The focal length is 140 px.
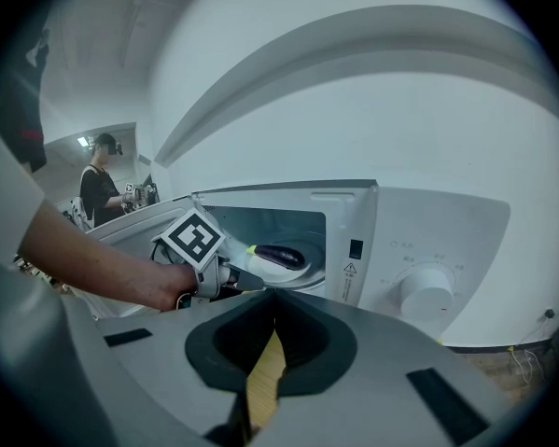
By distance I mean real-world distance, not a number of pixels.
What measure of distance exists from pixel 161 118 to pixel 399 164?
1.90 meters

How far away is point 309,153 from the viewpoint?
547mm

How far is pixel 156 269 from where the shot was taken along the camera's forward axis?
5.47 inches

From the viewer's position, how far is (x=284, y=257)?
32.2 centimetres

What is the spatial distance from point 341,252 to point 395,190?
0.292ft

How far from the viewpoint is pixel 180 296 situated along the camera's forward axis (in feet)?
0.48

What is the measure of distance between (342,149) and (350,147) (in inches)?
1.13

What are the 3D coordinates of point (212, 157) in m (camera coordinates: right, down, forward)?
(-0.496, -0.491, 0.919)

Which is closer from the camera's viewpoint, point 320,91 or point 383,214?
point 383,214

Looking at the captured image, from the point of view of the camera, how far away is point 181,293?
0.15m

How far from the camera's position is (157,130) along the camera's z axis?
3.608 ft

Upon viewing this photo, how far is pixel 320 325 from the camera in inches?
2.45

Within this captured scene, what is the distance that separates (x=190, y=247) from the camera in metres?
0.16

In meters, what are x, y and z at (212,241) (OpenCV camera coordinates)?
(-0.093, 0.025, 0.183)

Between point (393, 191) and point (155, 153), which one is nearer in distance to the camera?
point (393, 191)

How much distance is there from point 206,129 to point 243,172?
0.50 m

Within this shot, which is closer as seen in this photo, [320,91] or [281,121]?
[320,91]

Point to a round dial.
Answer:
(428, 294)

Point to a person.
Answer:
(100,187)
